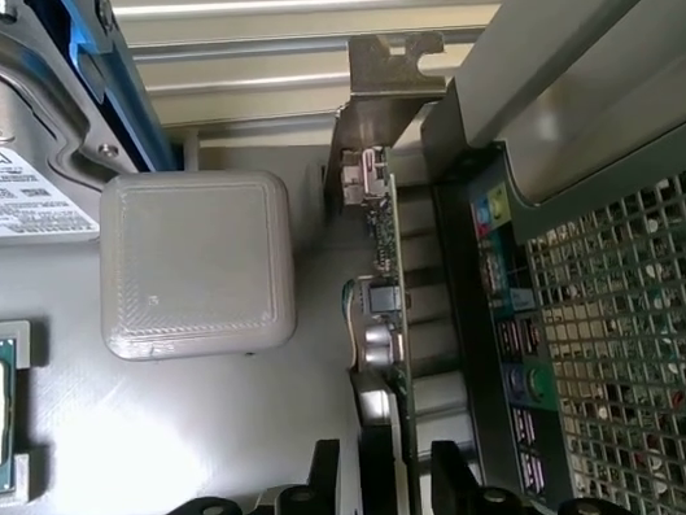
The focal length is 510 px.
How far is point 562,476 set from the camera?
17.1 centimetres

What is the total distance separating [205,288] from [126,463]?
0.15 m

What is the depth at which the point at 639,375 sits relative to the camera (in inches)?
5.15

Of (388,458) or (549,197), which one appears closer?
(388,458)

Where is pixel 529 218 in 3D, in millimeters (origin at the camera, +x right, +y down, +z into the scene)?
(64, -13, 174)

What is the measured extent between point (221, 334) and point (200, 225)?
0.65 inches

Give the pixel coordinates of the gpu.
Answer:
[384,273]

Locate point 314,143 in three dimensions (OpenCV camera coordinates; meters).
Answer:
(-0.013, -0.052, 0.234)

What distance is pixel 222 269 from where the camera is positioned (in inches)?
2.99

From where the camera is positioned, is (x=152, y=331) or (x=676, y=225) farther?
(x=676, y=225)

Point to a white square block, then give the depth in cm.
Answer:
(195, 265), 7.6 cm

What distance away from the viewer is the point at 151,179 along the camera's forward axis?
0.08 metres

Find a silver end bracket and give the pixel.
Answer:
(389, 65)

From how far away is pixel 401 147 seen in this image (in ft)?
0.77

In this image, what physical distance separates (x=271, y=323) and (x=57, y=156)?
82 millimetres

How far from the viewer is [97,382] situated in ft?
0.66

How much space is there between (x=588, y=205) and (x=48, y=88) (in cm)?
13.4

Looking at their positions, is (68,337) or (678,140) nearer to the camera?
(678,140)

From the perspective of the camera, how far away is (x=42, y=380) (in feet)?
0.65

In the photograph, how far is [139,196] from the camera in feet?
0.25
